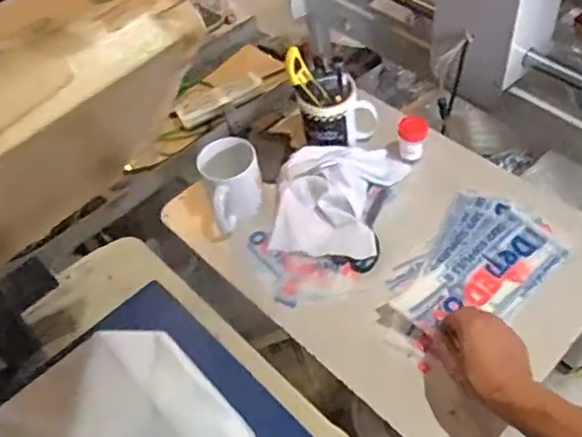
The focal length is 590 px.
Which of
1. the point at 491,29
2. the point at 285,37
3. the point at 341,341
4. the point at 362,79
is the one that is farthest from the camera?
the point at 362,79

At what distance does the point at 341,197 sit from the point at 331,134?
0.112 m

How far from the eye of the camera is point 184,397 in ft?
1.827

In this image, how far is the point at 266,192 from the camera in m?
0.853

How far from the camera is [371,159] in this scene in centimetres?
88.7

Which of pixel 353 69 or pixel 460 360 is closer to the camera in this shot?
pixel 460 360

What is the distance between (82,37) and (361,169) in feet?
2.248

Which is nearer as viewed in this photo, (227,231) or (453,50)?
(227,231)

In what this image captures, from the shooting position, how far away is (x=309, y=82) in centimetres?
82.3

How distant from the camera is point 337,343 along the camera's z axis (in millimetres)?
716

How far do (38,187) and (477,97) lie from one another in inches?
28.75

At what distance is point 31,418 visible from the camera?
0.564 meters

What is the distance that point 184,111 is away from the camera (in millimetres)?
1022

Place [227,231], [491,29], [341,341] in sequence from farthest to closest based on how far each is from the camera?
[491,29]
[227,231]
[341,341]

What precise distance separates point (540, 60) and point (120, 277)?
74.6 cm

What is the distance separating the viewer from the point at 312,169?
855 millimetres

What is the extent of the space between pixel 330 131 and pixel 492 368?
1.395 ft

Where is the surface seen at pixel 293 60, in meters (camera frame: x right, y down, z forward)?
(0.003, -0.212, 0.801)

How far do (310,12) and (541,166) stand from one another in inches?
24.29

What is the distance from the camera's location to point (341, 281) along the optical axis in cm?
76.2

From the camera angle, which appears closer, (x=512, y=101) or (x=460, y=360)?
(x=460, y=360)

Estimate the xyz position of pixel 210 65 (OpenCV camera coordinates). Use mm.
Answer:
(-147, -279, 1091)

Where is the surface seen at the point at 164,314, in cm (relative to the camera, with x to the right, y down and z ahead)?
(-13.0, 9.9, 61.8)
